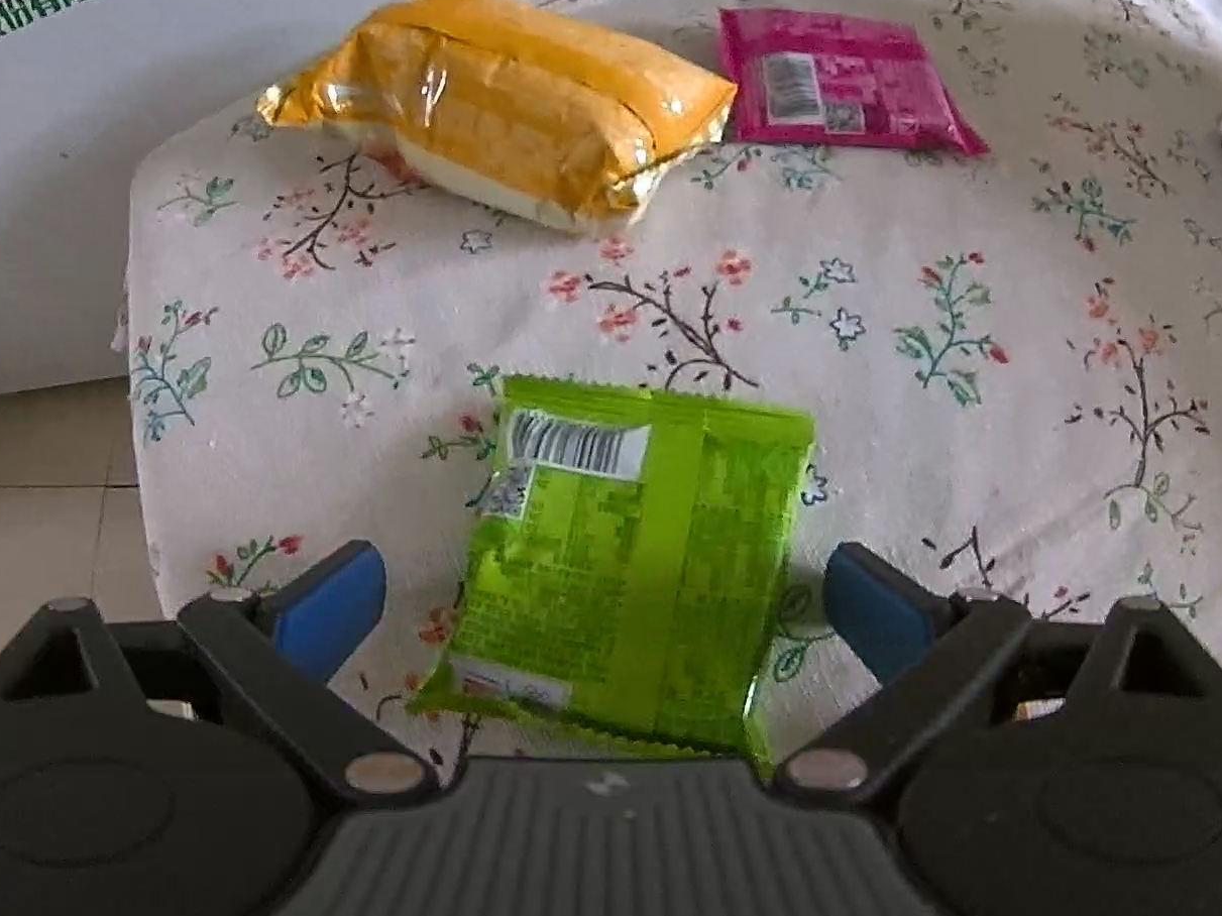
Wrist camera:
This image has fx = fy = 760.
Operator: Tell me how wide the green snack packet at column 628, row 550 is. In centimeters, please. Just the number.
Robot: 6.2
Operator: Which is further off, the green snack packet at column 628, row 550 or the pink packet at column 847, row 81?
Robot: pink packet
